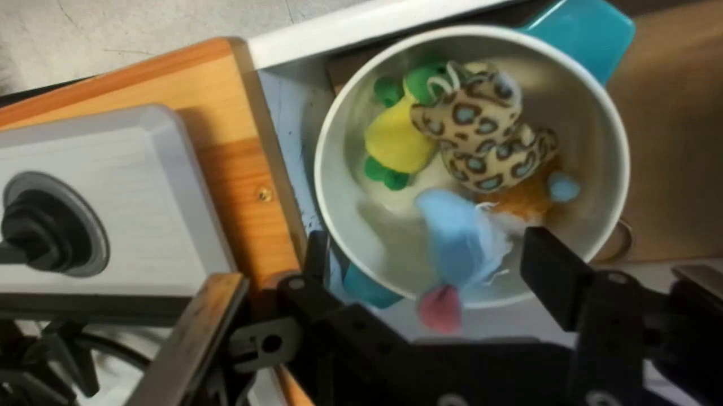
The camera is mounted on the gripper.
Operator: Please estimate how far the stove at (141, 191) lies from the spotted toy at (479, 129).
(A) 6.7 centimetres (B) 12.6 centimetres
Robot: B
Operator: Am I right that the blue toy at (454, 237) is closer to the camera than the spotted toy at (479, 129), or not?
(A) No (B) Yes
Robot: A
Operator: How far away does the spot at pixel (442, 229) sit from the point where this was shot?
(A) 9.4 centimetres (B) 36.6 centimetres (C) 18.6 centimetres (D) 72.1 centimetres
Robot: C
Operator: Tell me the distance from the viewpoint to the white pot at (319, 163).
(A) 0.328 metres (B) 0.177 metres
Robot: B
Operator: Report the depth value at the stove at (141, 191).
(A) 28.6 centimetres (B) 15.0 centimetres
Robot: B
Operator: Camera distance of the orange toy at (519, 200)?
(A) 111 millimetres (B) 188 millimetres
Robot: B
